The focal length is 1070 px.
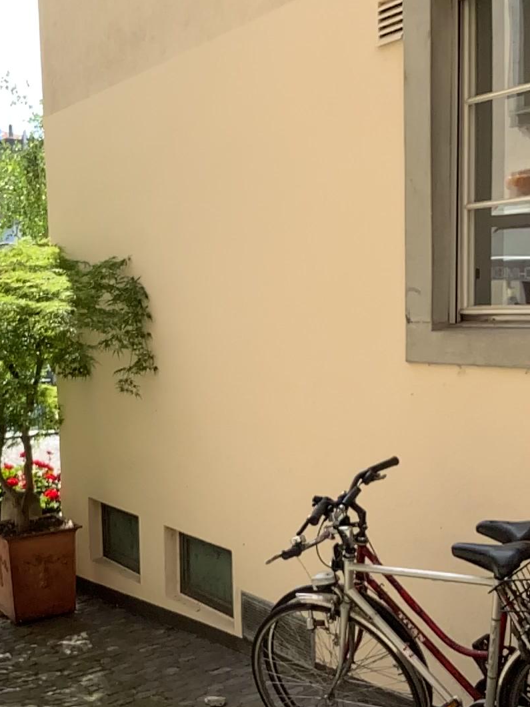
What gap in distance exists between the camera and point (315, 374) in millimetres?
4674

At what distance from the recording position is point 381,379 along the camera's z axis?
171 inches

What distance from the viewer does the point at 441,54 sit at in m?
4.12

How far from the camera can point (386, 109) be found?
4.33 meters

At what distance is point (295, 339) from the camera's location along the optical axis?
4.78m

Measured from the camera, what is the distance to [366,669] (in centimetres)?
447

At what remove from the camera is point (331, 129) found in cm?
454

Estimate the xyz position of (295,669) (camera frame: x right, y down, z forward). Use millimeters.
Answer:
(135, 1367, 4563)

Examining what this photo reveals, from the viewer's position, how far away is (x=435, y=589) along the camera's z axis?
4095 mm

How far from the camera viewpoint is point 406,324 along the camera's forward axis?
4126mm
